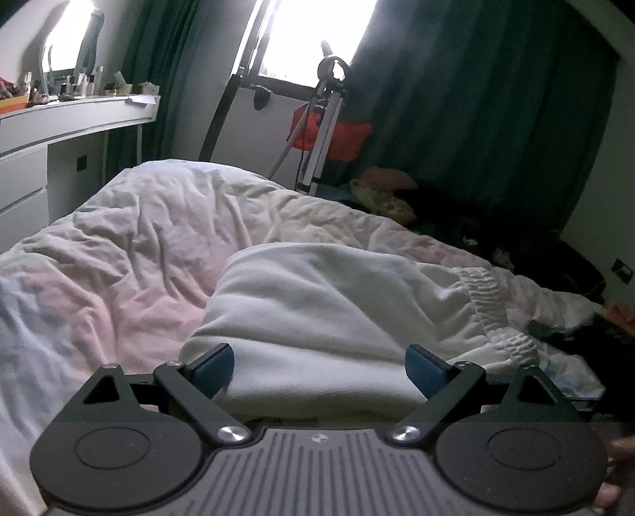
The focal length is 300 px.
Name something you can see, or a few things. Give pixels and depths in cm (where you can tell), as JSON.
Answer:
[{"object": "rumpled bed", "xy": [131, 253], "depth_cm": 31.3}, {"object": "white garment", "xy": [341, 313]}]

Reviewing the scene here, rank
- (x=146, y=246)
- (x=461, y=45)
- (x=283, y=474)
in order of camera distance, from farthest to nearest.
(x=461, y=45)
(x=146, y=246)
(x=283, y=474)

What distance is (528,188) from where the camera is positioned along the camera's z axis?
143.8 centimetres

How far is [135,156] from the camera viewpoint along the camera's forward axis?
1.48 m

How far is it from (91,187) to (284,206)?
68.26 inches

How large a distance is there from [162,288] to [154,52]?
182.0 cm

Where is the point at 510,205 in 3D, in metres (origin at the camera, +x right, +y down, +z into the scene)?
(1.126, -0.414, 1.500)

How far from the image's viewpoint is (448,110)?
1.38 meters

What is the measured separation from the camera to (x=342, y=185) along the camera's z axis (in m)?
1.53

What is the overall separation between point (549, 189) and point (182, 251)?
77.77 inches

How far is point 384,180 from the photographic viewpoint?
144.5cm

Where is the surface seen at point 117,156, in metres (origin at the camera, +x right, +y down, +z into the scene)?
(-1.344, -0.762, 1.485)

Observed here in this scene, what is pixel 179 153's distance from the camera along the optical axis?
163.7 centimetres

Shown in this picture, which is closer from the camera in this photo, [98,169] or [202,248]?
[202,248]

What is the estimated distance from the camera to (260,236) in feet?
1.50

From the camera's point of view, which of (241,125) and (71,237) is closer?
(71,237)

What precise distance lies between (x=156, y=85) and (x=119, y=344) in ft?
5.95

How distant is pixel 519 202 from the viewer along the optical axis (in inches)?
58.37
